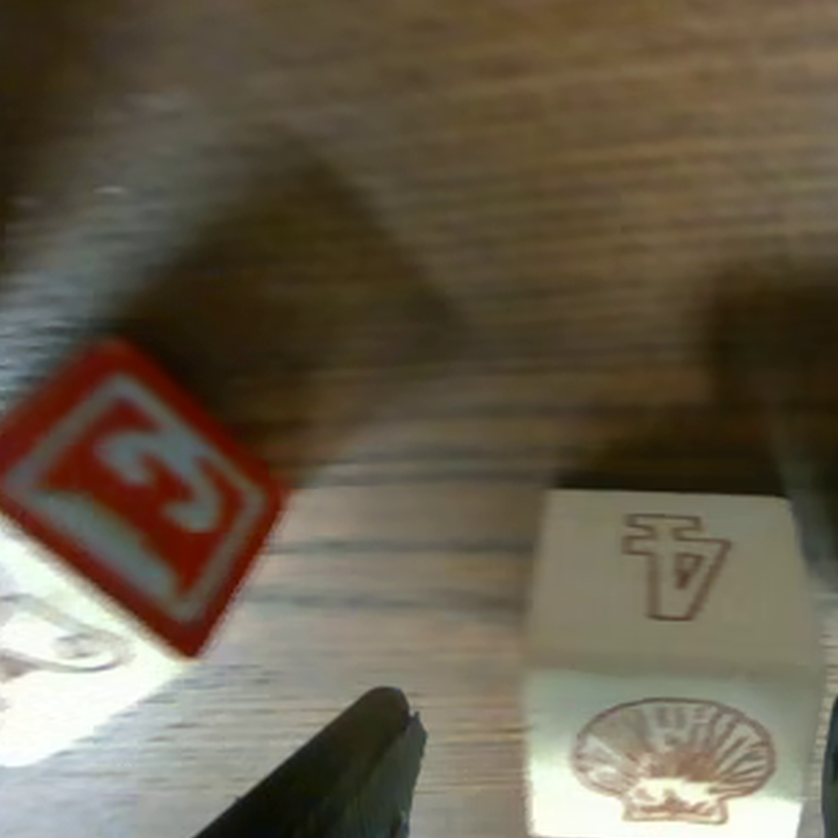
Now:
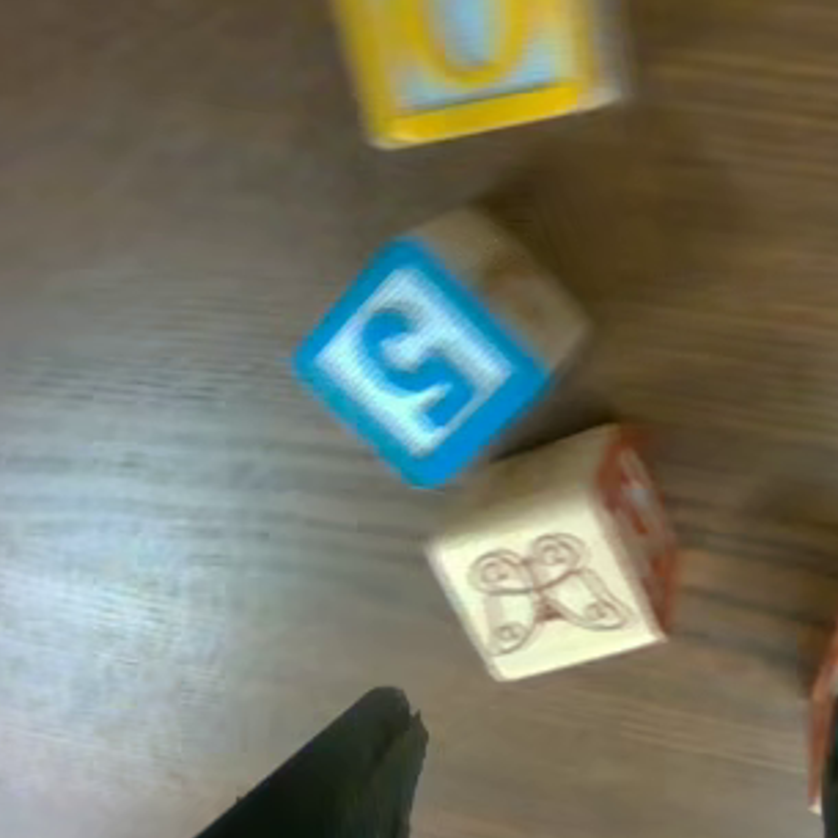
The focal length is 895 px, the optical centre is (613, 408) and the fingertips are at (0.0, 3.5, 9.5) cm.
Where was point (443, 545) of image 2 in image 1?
out of view
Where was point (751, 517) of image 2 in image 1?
[370, 426]
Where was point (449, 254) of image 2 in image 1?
out of view
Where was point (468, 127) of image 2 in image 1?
out of view
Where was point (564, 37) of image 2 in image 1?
out of view
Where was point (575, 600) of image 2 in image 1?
[34, 639]
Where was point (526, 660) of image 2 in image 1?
[32, 731]
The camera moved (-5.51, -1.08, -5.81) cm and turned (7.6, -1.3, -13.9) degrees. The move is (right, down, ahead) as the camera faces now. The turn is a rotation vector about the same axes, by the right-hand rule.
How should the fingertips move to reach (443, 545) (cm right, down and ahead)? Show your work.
Same point in image 1: out of view, so can't triangulate
Estimated depth ≈ 14.6 cm
Right of the camera = (x − centre x) × depth ÷ focal length = (443 − 613) × 14.6 ÷ 895 = -2.8 cm
Down from the camera = (y − centre y) × depth ÷ focal length = (545 − 408) × 14.6 ÷ 895 = 2.2 cm
Offset = (right, down, depth) − fingertips = (-2.8, 2.2, 14.6) − (0.0, 3.5, 9.5) = (-2.8, -1.3, 5.1) cm
Is that point where the fingertips would close? no
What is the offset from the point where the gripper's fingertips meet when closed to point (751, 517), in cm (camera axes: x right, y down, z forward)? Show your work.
Same point in image 1: (370, 426)
Lens distortion: small
Without the rotation = (370, 426) rotated by (-7.6, 1.3, 13.9) degrees = (378, 487)
Shift in x = 378 − 751 = -373 px
Pixels from centre = 378 − 613 = -235 px
Depth = (focal length × move right − pixels from centre × move ahead) ÷ shift = (895 × (-5.51) − (-235) × (-5.81)) ÷ (-373) = (-4931.45 − 1365.35) ÷ (-373) = -6296.8 ÷ (-373) = 16.9 cm
Right of the camera = (x − centre x) × depth ÷ focal length = (751 − 613) × 16.9 ÷ 895 = 2.6 cm
Down from the camera = (y − centre y) × depth ÷ focal length = (517 − 408) × 16.9 ÷ 895 = 2.1 cm
Offset = (right, down, depth) − fingertips = (2.6, 2.1, 16.9) − (0.0, 3.5, 9.5) = (2.6, -1.4, 7.4) cm
Is that point where the fingertips would close? no
